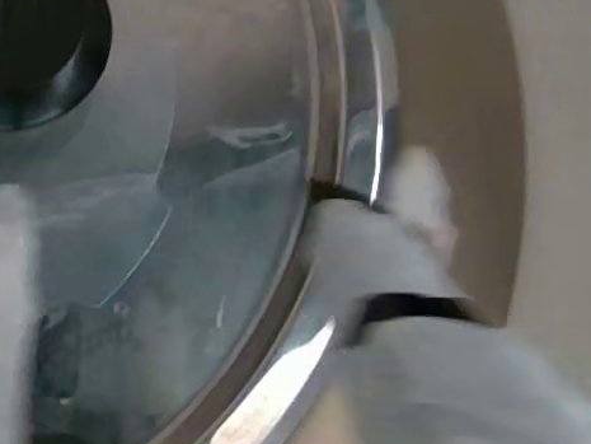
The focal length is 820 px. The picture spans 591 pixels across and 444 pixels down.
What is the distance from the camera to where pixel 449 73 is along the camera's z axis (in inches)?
8.47

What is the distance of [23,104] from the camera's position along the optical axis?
0.165 metres

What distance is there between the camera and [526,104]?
219mm

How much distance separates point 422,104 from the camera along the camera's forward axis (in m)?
0.213

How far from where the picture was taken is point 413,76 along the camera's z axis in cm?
21.4

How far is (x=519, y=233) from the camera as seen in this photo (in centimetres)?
21.2

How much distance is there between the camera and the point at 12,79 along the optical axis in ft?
0.521
